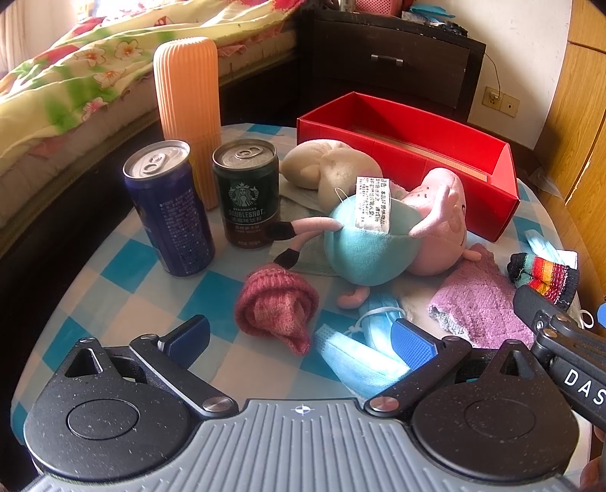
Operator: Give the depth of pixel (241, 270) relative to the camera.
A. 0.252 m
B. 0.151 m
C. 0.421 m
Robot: A
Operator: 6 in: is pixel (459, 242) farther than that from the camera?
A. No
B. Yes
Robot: B
